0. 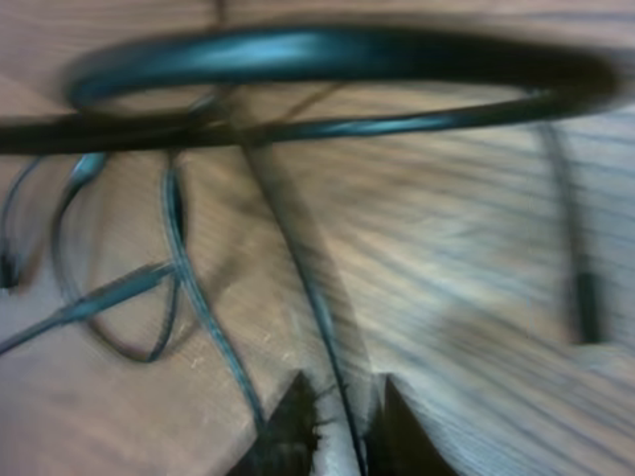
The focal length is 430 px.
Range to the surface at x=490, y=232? 6.3 in
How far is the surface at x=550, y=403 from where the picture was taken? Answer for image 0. 5.9 in
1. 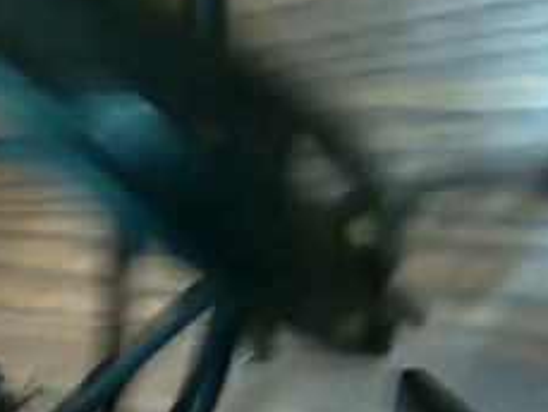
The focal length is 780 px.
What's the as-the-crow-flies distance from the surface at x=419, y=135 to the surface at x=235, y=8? 2.0 in
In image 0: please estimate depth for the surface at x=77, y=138 10.9 in
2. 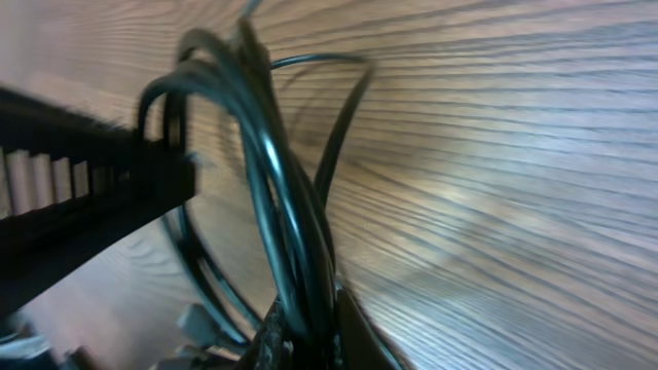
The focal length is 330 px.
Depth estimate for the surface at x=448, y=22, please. 8.5 in
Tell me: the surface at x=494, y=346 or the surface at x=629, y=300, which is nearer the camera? the surface at x=629, y=300
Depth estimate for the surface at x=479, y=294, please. 7.8 in
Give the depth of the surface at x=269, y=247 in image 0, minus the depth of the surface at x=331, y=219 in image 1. 1.5 in
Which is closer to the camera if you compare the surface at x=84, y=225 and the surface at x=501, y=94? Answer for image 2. the surface at x=84, y=225
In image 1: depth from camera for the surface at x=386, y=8 6.5 in
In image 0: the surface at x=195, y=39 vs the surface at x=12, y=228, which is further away the surface at x=12, y=228
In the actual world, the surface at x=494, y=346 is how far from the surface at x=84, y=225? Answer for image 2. 8.3 in
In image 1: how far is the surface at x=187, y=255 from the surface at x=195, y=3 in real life 2.4 in
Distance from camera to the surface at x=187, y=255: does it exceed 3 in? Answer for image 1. yes
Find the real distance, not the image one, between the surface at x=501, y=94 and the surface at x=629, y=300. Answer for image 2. 4.9 in
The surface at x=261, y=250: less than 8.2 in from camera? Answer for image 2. no
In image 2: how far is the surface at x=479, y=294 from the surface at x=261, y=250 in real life 6.9 in
